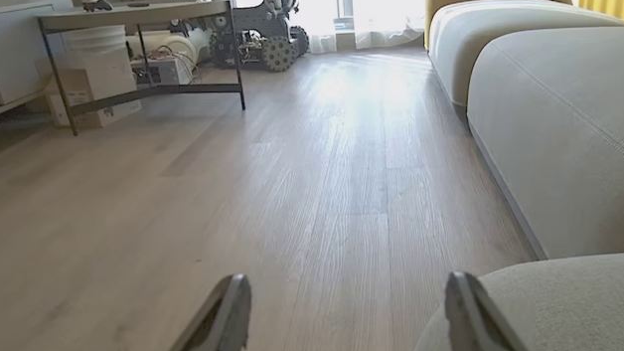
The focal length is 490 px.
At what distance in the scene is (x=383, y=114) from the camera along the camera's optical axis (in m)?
2.206

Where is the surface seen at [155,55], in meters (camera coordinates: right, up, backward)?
(-0.895, 0.676, -3.039)

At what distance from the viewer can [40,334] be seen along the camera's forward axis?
936mm

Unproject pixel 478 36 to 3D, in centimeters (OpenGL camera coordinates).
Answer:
(56.3, 46.4, -171.5)

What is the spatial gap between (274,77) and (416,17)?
4.672 ft

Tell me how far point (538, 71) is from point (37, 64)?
2.111 metres

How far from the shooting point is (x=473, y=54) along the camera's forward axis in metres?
1.723

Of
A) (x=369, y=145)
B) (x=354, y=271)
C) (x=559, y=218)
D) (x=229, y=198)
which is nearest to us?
(x=559, y=218)

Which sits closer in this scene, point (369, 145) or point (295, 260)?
point (295, 260)

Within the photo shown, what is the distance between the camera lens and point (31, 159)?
201.3 cm

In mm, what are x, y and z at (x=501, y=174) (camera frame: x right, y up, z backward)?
(448, 2, -1153)

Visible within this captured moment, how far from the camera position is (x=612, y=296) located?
0.309 m

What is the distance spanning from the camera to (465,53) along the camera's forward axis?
5.723 ft

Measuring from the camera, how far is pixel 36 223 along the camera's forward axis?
1.444m

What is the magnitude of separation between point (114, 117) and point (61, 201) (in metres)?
0.982

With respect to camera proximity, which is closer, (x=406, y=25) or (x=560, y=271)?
(x=560, y=271)

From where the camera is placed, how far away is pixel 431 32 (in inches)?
108.23

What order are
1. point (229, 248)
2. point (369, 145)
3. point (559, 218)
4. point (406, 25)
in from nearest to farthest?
point (559, 218) < point (229, 248) < point (369, 145) < point (406, 25)

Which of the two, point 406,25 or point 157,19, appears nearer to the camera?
point 157,19

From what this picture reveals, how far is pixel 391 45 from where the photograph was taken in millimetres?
4055

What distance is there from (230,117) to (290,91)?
0.526 m

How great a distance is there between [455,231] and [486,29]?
86.8 centimetres

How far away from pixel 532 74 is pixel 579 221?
493mm
